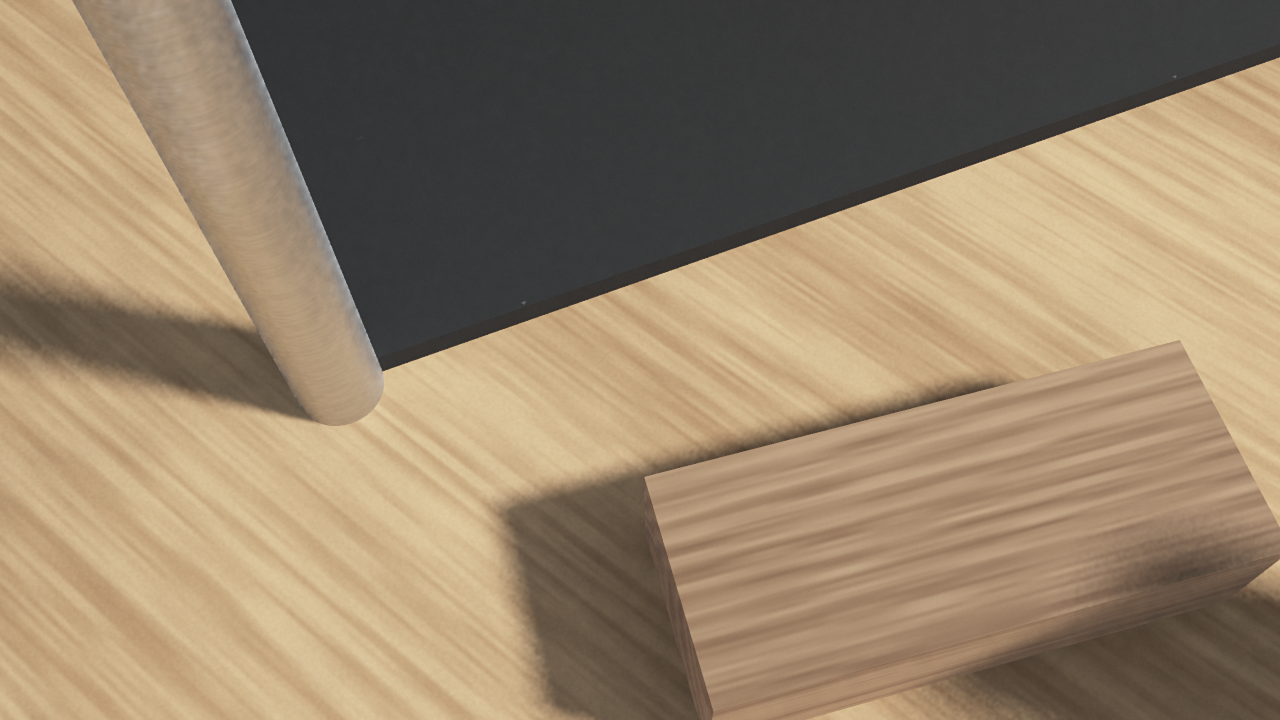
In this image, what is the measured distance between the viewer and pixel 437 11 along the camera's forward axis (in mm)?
287

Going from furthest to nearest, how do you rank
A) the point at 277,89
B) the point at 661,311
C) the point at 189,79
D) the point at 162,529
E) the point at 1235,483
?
the point at 277,89 → the point at 661,311 → the point at 162,529 → the point at 1235,483 → the point at 189,79

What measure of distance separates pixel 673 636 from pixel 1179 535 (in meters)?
0.085

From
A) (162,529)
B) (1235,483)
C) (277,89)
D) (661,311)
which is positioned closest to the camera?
(1235,483)

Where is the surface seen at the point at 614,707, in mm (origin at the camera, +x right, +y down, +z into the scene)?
(-4, 59, 221)

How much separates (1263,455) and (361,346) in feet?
0.552

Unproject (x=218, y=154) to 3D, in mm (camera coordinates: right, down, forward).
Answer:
(-56, -27, 171)

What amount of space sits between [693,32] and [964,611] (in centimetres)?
14.4

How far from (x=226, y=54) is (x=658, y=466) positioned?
0.373ft

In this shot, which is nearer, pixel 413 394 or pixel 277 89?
pixel 413 394

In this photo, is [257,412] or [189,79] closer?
[189,79]

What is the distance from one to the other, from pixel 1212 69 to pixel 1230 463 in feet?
0.352

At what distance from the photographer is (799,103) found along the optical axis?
0.274m

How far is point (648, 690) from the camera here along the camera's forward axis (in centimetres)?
22.2

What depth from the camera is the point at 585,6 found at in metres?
0.287

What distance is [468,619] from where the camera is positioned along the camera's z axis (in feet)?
0.749

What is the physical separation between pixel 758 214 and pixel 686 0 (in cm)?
5.9

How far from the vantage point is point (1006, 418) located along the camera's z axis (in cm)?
21.6

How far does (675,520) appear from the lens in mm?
208

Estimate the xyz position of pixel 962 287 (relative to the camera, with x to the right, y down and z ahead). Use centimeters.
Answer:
(6.5, -1.5, 25.9)

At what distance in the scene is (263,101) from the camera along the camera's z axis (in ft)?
0.568

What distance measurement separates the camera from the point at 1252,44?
0.919 feet

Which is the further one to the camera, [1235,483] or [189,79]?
[1235,483]
